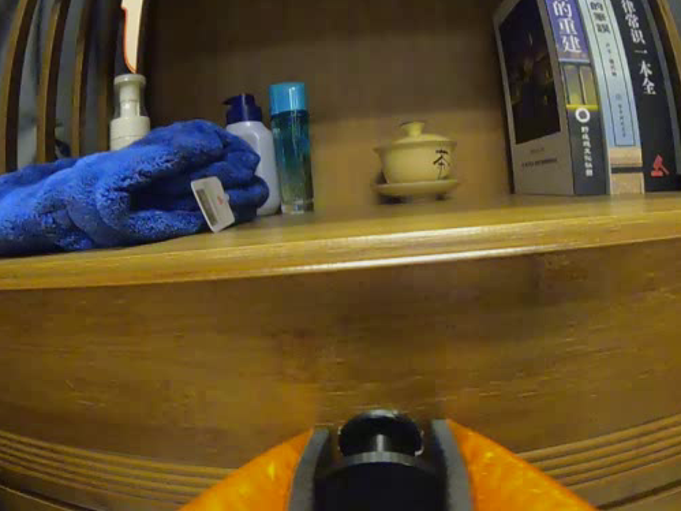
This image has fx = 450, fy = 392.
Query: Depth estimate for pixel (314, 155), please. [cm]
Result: 52.0cm or so.
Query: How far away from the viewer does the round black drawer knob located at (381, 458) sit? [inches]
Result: 4.4in from the camera.
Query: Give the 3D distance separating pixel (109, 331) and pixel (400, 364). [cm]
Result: ~11.2cm
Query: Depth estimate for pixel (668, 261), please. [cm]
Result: About 13.8cm from the camera.
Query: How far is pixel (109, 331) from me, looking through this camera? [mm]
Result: Roughly 157mm.
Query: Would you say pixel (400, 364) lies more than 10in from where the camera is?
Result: no
